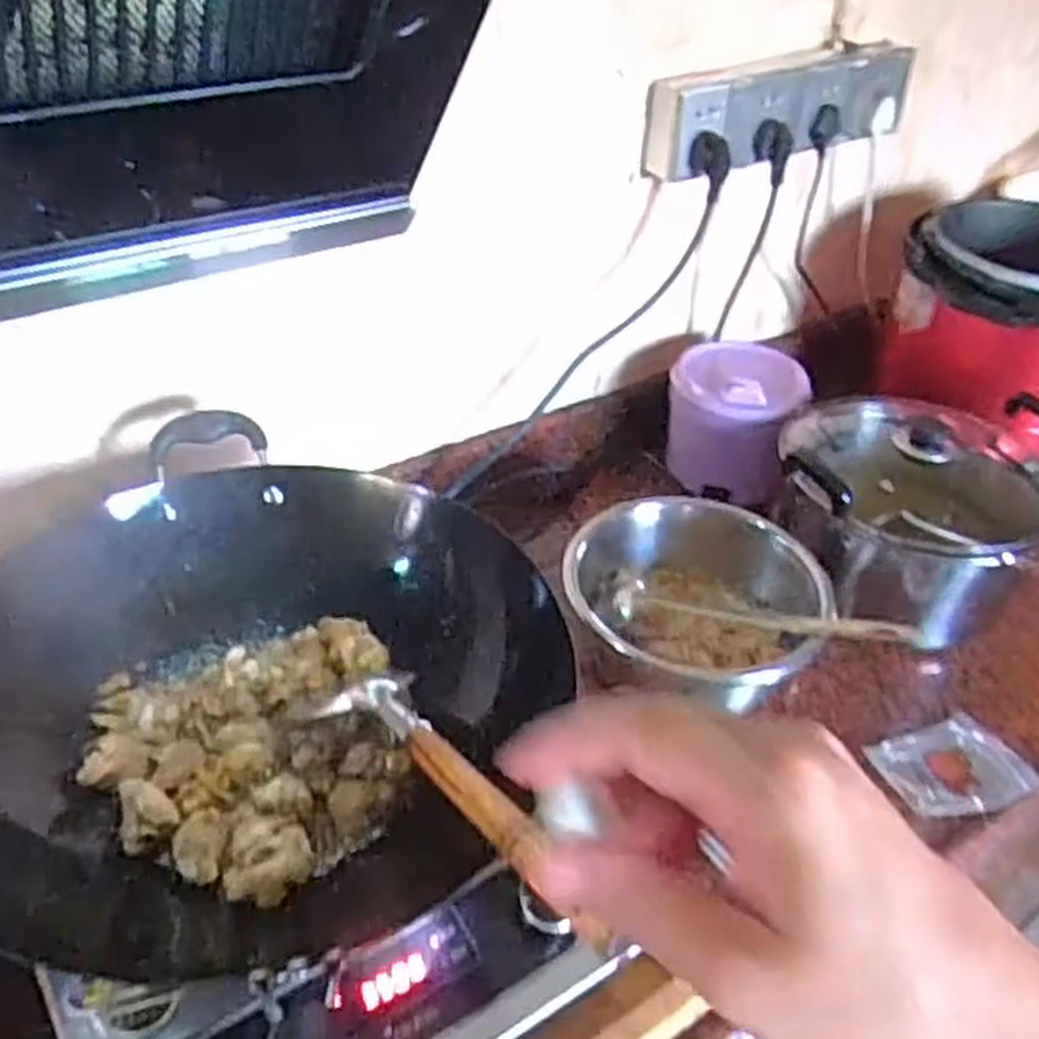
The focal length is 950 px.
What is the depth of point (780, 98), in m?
0.978
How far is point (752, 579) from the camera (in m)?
0.804
